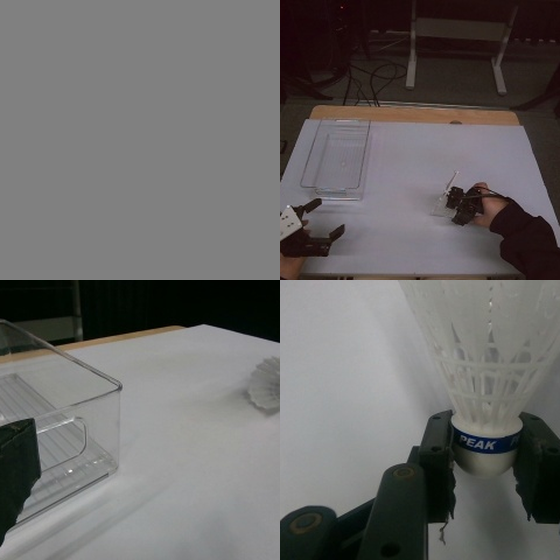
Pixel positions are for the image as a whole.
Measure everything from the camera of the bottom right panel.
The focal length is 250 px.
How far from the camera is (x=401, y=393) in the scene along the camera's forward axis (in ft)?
0.376

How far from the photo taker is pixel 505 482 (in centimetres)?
11.5

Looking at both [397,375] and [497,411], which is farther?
[397,375]

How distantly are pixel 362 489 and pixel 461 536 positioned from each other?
0.174 ft

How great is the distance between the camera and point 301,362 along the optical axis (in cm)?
11.9

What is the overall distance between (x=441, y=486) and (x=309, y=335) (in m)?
0.089

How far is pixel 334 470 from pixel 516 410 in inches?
3.61

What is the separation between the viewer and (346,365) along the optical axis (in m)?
0.116

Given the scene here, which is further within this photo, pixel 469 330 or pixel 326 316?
pixel 326 316

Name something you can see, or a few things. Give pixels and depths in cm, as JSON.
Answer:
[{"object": "white plastic shuttlecock", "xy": [491, 355], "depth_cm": 5.7}]

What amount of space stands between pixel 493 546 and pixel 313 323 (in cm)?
13.2

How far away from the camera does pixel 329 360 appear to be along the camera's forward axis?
0.383 ft

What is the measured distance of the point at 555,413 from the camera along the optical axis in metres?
0.106

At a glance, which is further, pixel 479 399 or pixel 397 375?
pixel 397 375

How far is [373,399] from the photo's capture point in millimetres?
117

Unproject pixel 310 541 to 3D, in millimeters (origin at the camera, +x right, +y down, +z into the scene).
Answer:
(-20, 23, 50)

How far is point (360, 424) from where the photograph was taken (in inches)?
4.72

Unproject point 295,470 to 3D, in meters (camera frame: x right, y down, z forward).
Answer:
(-0.057, 0.024, 0.129)
